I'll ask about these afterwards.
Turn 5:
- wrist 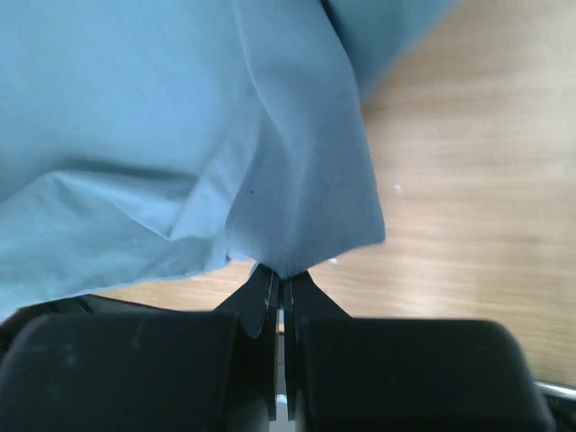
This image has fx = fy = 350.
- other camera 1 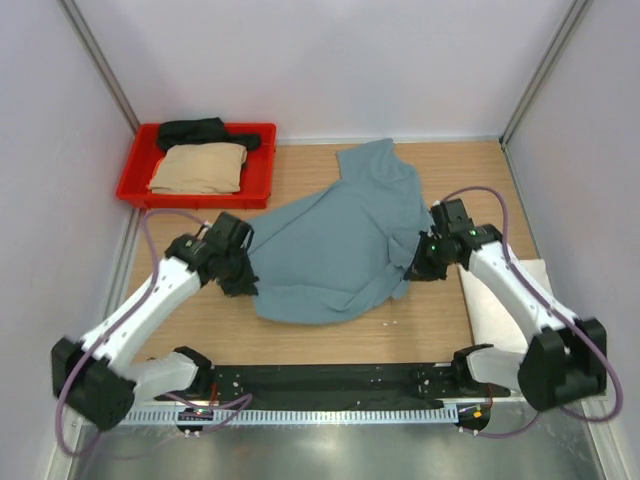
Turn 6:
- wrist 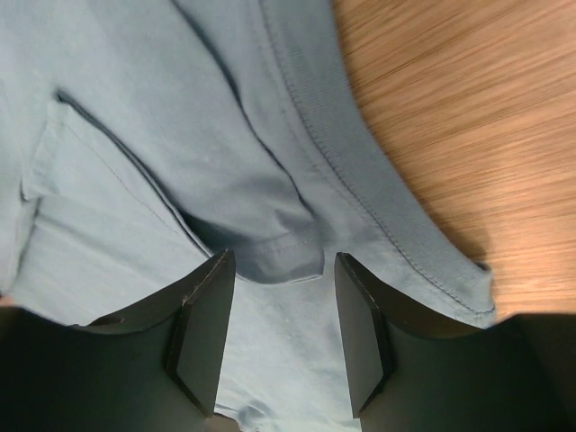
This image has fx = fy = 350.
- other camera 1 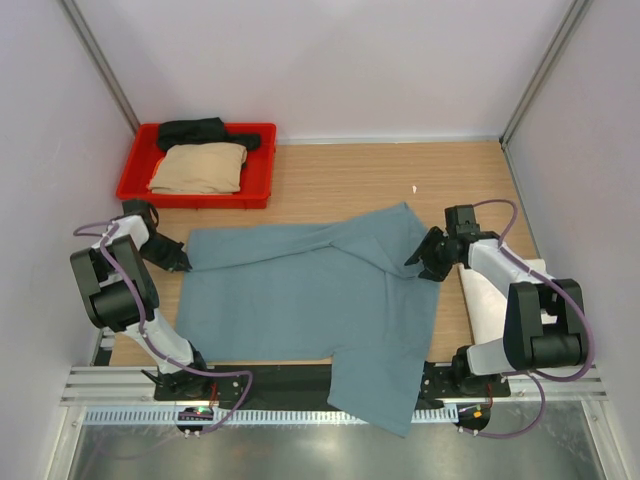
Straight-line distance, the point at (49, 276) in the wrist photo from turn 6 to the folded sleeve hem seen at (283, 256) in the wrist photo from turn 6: 14 inches.
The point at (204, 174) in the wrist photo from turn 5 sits 10 inches from the camera.
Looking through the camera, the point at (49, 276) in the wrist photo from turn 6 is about 16 inches away.
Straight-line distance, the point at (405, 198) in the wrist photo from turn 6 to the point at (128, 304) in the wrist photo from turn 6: 12 inches.
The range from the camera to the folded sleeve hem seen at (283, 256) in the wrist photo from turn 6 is 7 inches.
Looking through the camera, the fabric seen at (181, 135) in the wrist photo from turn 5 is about 10 inches away.
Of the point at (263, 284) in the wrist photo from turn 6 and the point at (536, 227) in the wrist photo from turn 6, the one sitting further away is the point at (263, 284) in the wrist photo from turn 6.
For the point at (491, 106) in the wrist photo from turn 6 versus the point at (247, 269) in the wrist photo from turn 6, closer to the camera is the point at (491, 106) in the wrist photo from turn 6.
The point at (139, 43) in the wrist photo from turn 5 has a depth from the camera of 9 inches.
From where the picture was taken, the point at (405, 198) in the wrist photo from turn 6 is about 5 inches away.
